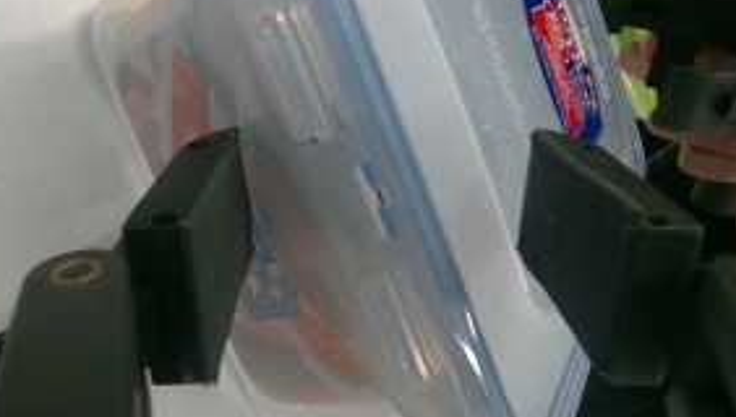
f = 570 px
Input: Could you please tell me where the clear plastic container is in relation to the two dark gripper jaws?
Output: The clear plastic container is between the two dark gripper jaws.
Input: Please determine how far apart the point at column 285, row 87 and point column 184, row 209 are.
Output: Around 27 mm, point to point.
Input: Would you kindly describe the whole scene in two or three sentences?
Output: Two dark gripper jaws reach into view on either side of a clear, tilted container with blue-tinted edges and a red and blue label. Some reddish-orange contents show through translucent plastic on the left, against a white surface. On the right, part of someone's hand can be seen near a dark object.
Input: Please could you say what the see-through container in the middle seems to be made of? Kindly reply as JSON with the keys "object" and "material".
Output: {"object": "see-through container", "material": "plastic"}
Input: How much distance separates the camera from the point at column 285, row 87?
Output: Roughly 87 mm from the viewpoint.
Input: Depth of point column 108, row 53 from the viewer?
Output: Roughly 118 mm from the viewpoint.
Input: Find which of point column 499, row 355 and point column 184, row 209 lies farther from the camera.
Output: The farther one is point column 499, row 355.
